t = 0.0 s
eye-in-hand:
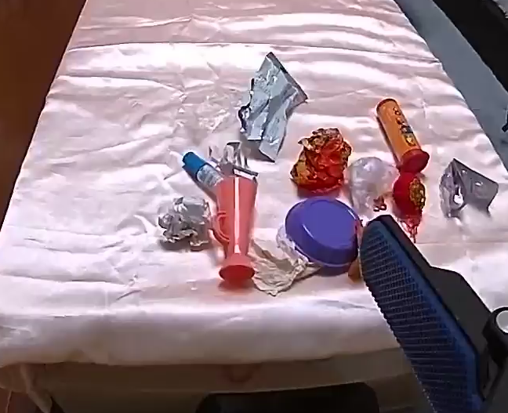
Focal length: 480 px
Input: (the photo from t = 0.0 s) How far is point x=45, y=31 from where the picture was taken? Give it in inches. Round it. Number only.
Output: 53
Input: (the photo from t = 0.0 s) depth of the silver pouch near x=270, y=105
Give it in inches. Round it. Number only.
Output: 20
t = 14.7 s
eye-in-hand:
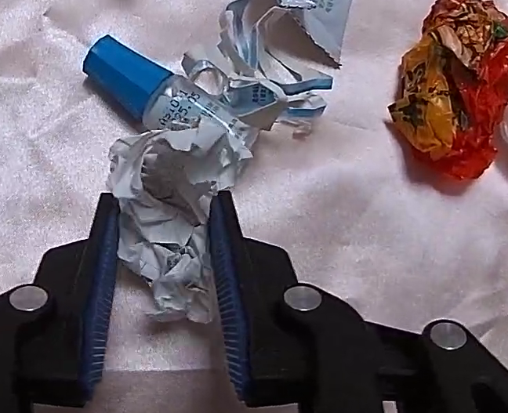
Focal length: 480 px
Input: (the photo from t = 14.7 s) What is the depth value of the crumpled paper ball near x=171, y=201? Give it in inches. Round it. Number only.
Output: 5
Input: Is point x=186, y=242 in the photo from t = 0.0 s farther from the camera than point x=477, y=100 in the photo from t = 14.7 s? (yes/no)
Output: Yes.
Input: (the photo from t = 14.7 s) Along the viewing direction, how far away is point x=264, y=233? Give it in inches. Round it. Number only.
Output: 6
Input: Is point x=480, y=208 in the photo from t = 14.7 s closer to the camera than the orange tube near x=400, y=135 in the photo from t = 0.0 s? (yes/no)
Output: Yes.
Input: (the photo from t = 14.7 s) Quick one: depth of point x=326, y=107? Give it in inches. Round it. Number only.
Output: 7
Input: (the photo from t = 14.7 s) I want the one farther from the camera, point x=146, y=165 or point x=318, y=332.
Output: point x=146, y=165
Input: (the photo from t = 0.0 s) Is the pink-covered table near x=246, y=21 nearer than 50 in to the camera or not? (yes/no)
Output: Yes.
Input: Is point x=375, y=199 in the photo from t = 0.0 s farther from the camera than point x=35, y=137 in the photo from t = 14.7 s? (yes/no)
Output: Yes.
